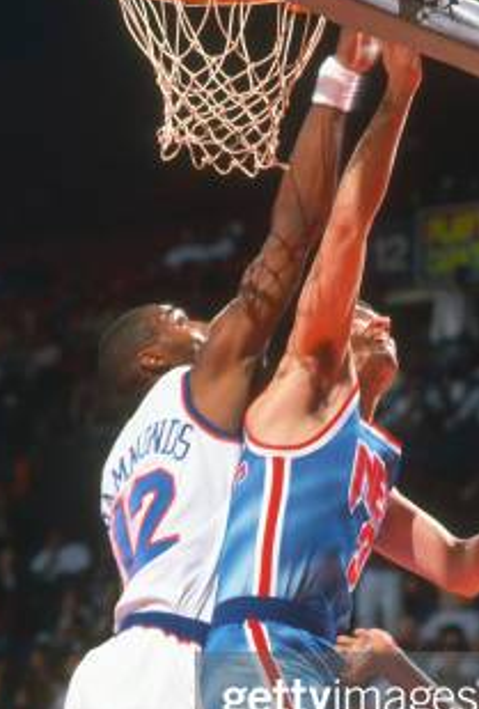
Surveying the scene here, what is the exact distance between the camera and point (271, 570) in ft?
16.5

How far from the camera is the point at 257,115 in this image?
19.4ft

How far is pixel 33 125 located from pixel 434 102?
5.43 m

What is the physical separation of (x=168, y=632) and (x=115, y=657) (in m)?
0.13

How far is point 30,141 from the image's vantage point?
84.7 feet

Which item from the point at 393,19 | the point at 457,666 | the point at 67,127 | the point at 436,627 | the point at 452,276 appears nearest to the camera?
the point at 393,19

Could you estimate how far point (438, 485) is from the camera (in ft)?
60.6

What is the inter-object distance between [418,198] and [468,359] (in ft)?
8.27

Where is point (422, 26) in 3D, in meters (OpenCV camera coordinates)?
(0.37, -0.66, 4.80)

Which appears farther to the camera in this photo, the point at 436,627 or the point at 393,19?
the point at 436,627

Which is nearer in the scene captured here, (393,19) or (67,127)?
(393,19)

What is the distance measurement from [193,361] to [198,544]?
0.61m

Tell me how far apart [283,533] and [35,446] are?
16636 mm

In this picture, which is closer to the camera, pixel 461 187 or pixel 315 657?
pixel 315 657

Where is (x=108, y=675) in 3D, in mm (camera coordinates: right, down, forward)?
(-293, 719, 5254)

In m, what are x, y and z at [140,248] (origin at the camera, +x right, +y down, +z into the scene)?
(-1.09, -1.16, 26.14)

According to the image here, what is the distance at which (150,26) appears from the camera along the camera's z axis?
5.91 m

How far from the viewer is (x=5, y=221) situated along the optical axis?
91.1 feet

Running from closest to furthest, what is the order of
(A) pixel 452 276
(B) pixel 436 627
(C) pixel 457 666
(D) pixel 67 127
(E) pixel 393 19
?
(E) pixel 393 19, (C) pixel 457 666, (B) pixel 436 627, (A) pixel 452 276, (D) pixel 67 127

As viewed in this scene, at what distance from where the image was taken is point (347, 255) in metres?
4.94

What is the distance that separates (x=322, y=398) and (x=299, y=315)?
7.4 inches

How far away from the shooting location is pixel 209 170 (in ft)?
80.2

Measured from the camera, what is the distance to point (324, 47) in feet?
36.3
